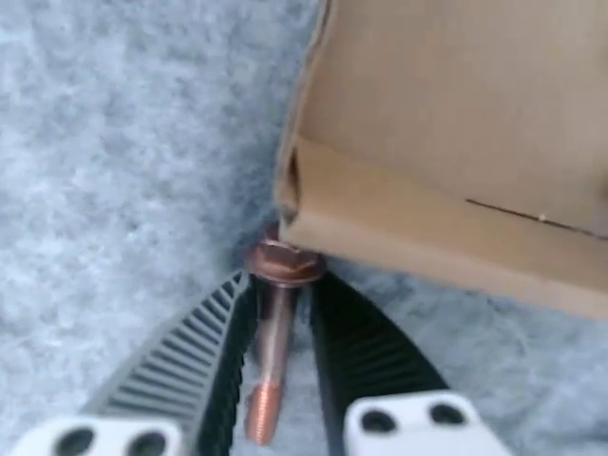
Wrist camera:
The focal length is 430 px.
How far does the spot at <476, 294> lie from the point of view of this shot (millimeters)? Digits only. 125
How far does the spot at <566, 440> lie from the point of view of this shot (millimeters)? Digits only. 141
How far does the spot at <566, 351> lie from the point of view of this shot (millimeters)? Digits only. 130
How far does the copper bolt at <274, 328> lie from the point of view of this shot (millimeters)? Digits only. 119
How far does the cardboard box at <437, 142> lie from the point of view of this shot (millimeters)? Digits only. 113
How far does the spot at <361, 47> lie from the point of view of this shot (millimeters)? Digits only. 104
